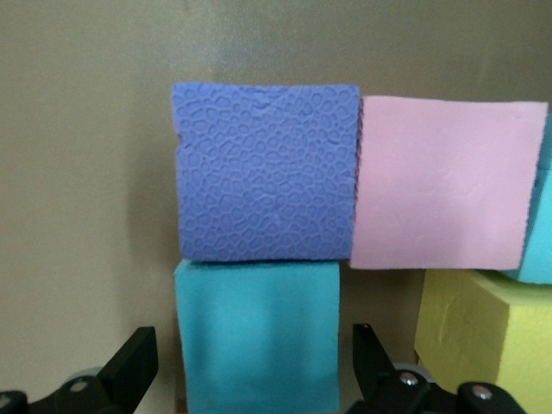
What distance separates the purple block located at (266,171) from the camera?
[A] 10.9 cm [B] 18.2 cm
A
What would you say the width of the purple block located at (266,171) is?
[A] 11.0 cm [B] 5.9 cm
B
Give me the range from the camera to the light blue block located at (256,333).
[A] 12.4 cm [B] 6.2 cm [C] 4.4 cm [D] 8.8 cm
A
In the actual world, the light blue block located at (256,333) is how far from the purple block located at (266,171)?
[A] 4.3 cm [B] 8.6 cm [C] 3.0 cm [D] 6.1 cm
D
